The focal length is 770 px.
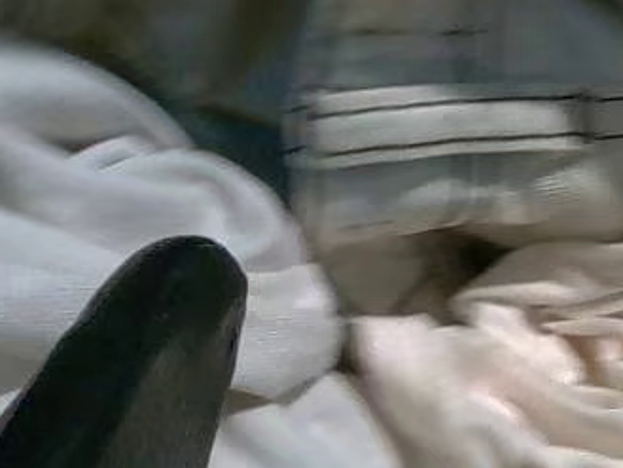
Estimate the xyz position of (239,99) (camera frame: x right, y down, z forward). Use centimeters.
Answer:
(-1.3, -2.5, 14.4)

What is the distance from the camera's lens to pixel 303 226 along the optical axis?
0.140 metres

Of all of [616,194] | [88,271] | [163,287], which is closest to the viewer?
[163,287]

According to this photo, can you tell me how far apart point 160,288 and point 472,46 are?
0.252 ft

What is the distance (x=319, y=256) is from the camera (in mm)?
145

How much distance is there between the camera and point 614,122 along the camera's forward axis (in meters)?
0.140

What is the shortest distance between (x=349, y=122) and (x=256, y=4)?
26 millimetres

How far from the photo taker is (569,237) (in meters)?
0.155

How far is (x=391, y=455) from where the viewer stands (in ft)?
0.456

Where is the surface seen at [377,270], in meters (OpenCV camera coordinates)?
(0.013, 0.007, 0.152)

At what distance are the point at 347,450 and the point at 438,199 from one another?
47 millimetres

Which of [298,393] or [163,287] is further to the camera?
[298,393]

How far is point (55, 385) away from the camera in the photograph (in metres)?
0.070

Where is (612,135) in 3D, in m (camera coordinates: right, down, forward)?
(0.058, -0.019, 0.142)

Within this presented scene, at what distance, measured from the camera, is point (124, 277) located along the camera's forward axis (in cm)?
8.7

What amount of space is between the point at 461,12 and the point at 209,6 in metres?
0.043

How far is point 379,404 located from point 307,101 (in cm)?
5.6

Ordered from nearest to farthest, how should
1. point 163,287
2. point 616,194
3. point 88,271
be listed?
point 163,287 < point 88,271 < point 616,194

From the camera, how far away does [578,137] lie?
5.56 inches

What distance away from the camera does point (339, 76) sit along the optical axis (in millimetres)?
129

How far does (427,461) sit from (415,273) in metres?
0.038

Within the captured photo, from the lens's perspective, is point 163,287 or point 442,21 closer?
point 163,287
